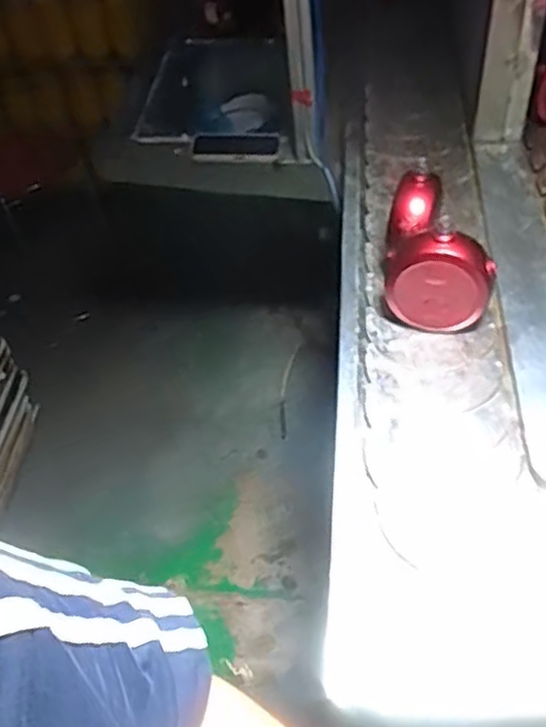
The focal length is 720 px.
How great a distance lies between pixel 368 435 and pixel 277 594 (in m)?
0.71

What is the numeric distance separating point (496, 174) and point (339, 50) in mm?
698

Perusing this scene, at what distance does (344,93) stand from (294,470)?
860 mm

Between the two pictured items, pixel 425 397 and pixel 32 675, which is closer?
pixel 32 675

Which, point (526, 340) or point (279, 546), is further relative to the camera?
point (279, 546)

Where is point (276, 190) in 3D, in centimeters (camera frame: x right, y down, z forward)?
(0.8, -32.6, 142.0)

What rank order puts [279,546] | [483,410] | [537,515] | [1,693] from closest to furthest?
[1,693] < [537,515] < [483,410] < [279,546]

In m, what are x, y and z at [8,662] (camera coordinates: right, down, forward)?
(-0.070, 0.080, 0.188)

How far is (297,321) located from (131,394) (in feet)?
1.73

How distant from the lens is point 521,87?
1.24 meters

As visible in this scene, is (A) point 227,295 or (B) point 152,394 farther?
(A) point 227,295

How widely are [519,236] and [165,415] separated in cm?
95.5

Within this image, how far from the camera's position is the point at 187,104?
5.424 ft

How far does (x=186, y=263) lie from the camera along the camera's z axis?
83.61 inches

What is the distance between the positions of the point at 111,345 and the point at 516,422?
4.018 ft

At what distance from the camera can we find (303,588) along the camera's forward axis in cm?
144.2

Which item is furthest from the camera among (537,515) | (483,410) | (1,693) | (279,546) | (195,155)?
(279,546)

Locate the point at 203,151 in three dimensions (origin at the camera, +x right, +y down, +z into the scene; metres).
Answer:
(-0.127, -0.387, 1.386)

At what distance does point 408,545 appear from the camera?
0.76m

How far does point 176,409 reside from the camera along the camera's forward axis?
1770 millimetres

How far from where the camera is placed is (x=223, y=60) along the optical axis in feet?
5.32

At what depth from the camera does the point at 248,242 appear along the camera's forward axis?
6.713ft

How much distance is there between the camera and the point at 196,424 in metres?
1.75
